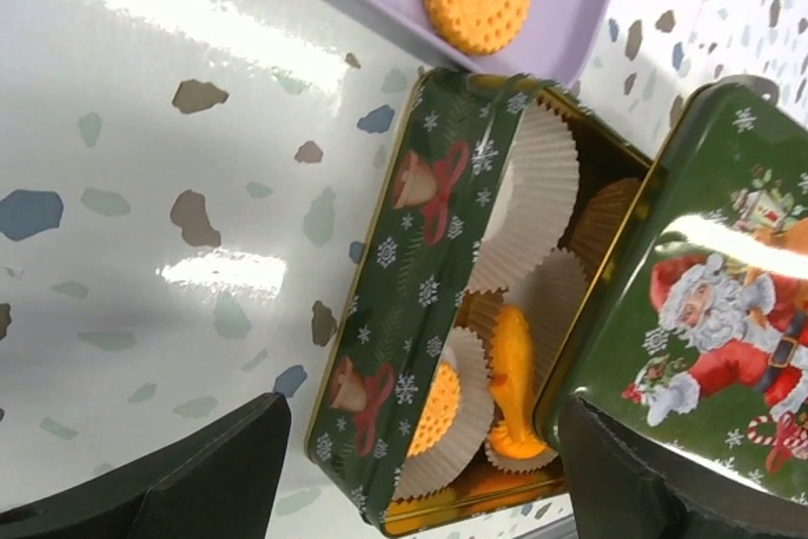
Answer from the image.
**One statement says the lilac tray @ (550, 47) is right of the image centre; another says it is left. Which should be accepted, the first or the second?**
the first

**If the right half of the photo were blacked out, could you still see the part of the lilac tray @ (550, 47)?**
no

